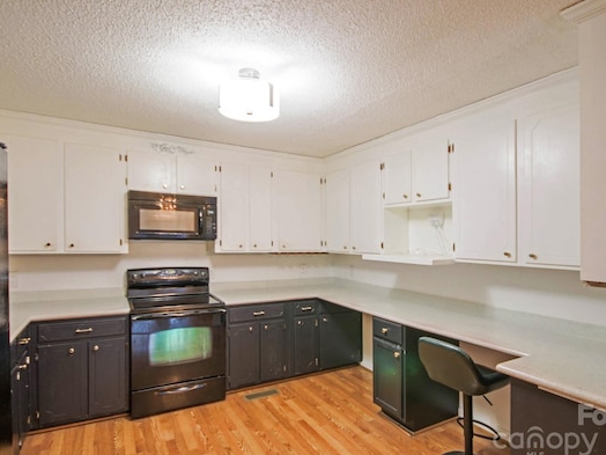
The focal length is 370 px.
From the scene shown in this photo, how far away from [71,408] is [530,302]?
3.41 metres

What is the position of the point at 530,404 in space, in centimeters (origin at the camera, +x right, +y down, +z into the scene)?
(105, 81, 163)

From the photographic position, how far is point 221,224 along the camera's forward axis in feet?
12.4

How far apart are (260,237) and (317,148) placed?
1.13 metres

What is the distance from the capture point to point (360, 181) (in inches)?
147

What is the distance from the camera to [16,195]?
3015 millimetres

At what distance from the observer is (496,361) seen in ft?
7.60

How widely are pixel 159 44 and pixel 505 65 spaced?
1846 mm

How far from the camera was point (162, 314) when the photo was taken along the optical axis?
10.2ft

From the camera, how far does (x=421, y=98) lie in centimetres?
249

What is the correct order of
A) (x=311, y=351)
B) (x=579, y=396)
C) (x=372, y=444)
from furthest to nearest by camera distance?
1. (x=311, y=351)
2. (x=372, y=444)
3. (x=579, y=396)

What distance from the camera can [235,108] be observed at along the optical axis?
2.04 metres

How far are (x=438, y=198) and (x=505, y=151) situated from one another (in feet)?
2.09

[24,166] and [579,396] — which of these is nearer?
[579,396]

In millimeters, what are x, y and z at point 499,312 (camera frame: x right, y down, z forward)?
(1443, 620, 2617)

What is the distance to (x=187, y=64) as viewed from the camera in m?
2.08

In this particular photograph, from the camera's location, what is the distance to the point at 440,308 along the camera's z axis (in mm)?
3021

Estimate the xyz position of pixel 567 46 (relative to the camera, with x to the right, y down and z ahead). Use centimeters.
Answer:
(133, -90, 175)

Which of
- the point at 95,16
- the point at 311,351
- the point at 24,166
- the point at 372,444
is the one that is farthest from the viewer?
the point at 311,351

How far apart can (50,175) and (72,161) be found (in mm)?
195

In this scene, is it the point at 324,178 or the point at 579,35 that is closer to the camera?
the point at 579,35

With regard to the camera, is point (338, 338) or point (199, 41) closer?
point (199, 41)

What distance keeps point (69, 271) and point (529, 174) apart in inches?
147
